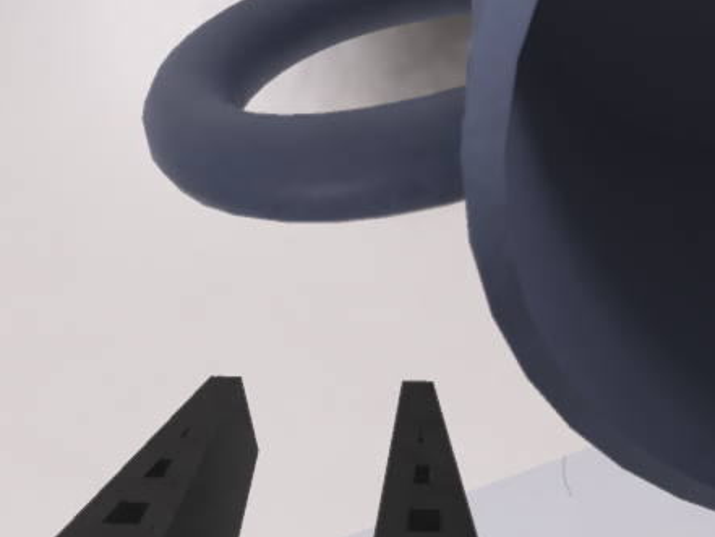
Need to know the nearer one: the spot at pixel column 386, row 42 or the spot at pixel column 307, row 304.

the spot at pixel column 386, row 42

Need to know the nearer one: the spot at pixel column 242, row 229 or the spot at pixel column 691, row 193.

the spot at pixel column 691, row 193

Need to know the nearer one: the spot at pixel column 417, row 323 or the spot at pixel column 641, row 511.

the spot at pixel column 417, row 323

